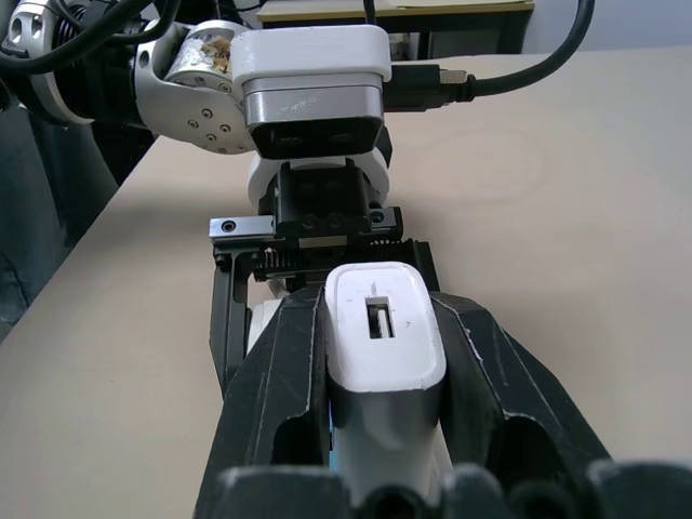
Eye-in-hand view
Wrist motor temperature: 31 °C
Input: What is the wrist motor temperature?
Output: The wrist motor temperature is 31 °C.
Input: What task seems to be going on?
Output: Handling a white USB charger
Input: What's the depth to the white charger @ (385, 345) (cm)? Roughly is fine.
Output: about 8 centimeters
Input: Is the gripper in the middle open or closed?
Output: Closed around an object
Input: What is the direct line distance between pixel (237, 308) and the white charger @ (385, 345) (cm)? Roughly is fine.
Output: about 8 centimeters
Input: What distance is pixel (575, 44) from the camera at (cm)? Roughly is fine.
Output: about 15 centimeters
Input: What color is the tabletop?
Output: Beige
